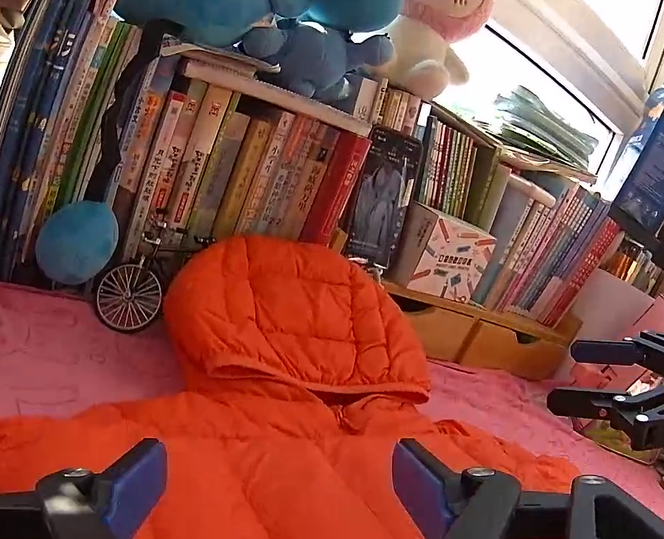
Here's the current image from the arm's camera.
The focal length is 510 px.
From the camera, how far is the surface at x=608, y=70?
80.4 centimeters.
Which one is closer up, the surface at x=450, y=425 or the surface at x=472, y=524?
The surface at x=472, y=524.
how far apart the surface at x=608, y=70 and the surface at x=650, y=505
74.0 centimeters.
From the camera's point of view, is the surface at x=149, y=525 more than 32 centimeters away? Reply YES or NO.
NO.
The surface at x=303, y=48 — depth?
46.5 centimeters.
